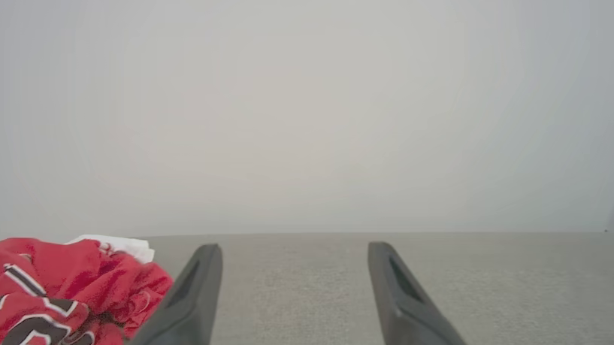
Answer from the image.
The z-distance from the camera to the garment at (x=16, y=337) is 22.4cm.
Straight-line distance, the point at (x=126, y=289) to the garment at (x=16, y=337): 7.9cm.
The camera sees the point at (x=397, y=99) at a depth of 61.0cm.
The camera is separated from the point at (x=239, y=340) by 29.5cm.
